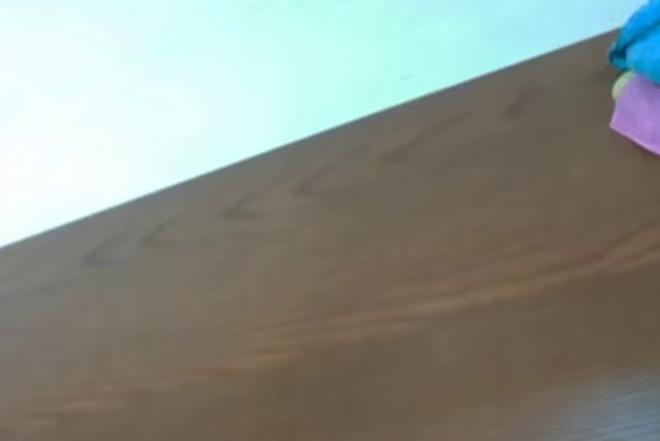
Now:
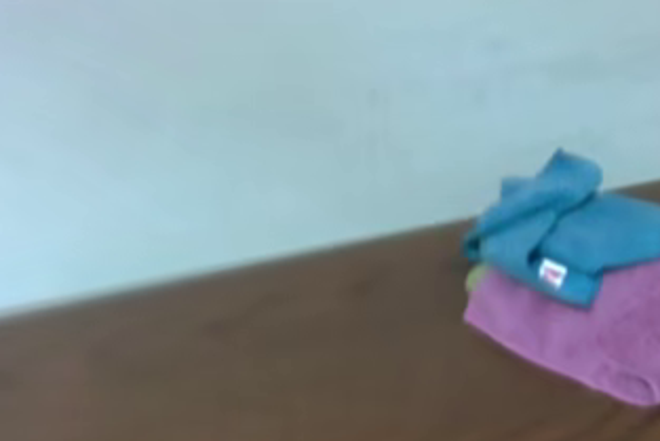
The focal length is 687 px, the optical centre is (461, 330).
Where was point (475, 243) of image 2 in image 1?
[621, 52]
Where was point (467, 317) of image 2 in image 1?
[612, 124]
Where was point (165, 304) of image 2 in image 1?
[353, 142]
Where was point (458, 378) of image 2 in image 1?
[603, 181]
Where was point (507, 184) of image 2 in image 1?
out of view
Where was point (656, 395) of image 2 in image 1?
out of view
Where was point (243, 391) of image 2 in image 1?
[421, 207]
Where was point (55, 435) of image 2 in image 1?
[284, 252]
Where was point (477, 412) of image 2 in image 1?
[618, 209]
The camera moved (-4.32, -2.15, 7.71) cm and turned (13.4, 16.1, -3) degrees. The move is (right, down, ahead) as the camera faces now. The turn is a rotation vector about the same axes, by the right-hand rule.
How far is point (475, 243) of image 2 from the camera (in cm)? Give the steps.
Same point in image 1: (621, 52)
Lens distortion: small
Without the rotation = (621, 52) rotated by (-13.4, -16.1, 3) degrees = (430, 234)
Shift in x = 430 - 475 = -45 px
Pixels from centre = 430 - 461 = -31 px
Depth = (focal length * move right - pixels from centre * move ahead) / shift = (687 * (-4.32) - (-31) * 7.71) / (-45) = (-2967.84 - (-239.01)) / (-45) = -2728.83 / (-45) = 60.6 cm
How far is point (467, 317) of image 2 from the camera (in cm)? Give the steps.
Same point in image 1: (612, 124)
Lens distortion: small
Without the rotation = (612, 124) rotated by (-13.4, -16.1, 3) degrees = (420, 297)
Shift in x = 420 - 467 = -47 px
Pixels from centre = 420 - 461 = -41 px
Depth = (focal length * move right - pixels from centre * move ahead) / shift = (687 * (-4.32) - (-41) * 7.71) / (-47) = (-2967.84 - (-316.11)) / (-47) = -2651.73 / (-47) = 56.4 cm
